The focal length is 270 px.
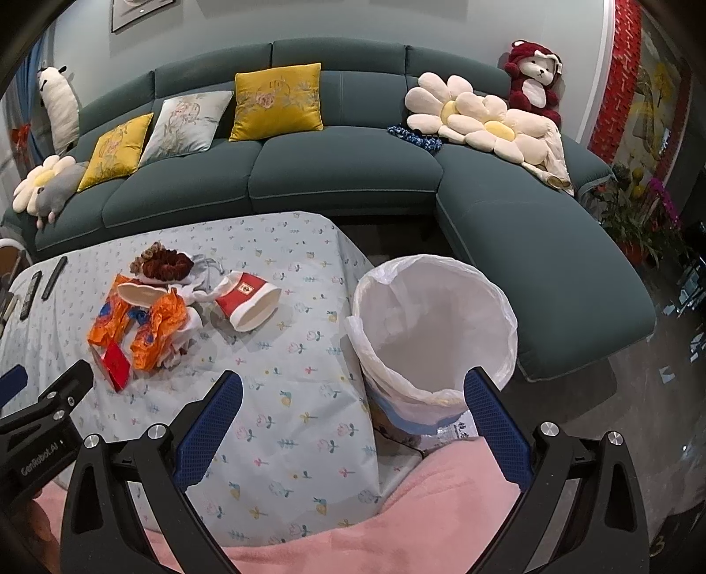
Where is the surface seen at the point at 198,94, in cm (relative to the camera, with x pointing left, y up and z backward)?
(77.3, 99.9, -90.6)

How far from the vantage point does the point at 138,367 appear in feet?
0.953

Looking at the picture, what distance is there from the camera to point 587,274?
0.574m

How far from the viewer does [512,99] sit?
1.141 metres

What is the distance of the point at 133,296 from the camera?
326mm

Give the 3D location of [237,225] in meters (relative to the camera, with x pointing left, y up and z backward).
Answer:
(0.251, 0.153, -0.535)

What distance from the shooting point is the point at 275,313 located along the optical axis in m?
0.396

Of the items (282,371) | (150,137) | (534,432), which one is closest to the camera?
(534,432)

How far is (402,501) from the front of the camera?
21.9cm

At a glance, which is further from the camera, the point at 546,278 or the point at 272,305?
the point at 546,278

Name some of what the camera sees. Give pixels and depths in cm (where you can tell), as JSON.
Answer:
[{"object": "small red box", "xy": [114, 359]}, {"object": "tipped red-and-white paper cup", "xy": [248, 300], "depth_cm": 36.1}, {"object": "white bag", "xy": [434, 334], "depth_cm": 54.0}]

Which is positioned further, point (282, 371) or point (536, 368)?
point (536, 368)

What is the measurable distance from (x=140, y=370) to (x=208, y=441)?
0.364 m

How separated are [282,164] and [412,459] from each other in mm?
940

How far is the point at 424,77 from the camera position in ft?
3.470

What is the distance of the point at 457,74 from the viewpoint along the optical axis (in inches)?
42.94

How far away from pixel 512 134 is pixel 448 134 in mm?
346

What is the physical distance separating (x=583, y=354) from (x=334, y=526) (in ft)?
2.084
